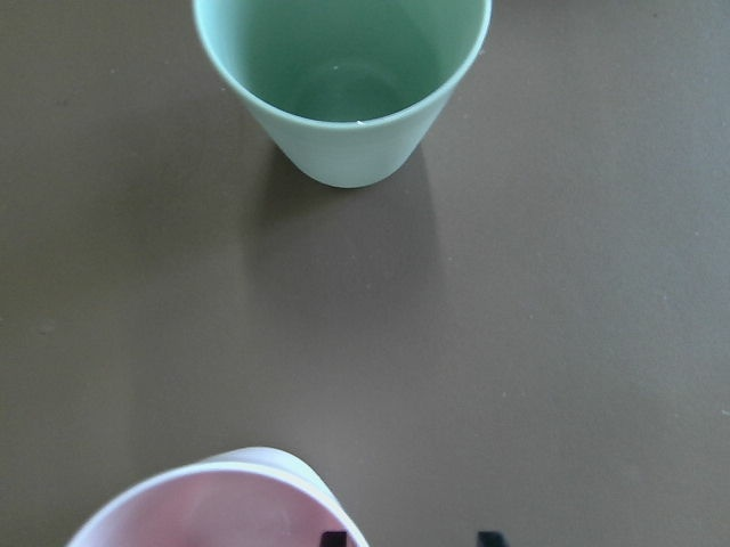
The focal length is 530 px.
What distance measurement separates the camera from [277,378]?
0.666ft

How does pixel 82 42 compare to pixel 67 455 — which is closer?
pixel 67 455

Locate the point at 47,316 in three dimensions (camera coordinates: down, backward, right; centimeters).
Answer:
(1.7, -20.5, -12.4)

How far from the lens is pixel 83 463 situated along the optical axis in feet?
0.65

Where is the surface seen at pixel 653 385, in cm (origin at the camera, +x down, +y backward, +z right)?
(4.4, -20.4, 11.1)

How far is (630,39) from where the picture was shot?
22.5cm

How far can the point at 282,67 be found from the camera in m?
0.20

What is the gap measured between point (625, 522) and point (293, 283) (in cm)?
15.5

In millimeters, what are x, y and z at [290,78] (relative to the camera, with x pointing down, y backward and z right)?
(-76, -206, -30)

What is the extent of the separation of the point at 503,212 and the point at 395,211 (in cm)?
4.4

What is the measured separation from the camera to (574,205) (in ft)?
0.70

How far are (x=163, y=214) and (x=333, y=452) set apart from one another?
0.12 metres

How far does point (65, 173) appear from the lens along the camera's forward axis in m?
0.21

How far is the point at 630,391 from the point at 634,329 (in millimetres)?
24

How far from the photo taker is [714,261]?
0.694 feet

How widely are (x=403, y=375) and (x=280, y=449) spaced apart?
5.4 cm

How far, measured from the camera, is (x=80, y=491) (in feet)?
0.64

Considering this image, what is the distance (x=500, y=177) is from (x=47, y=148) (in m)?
0.18

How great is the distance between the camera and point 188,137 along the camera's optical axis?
216 millimetres
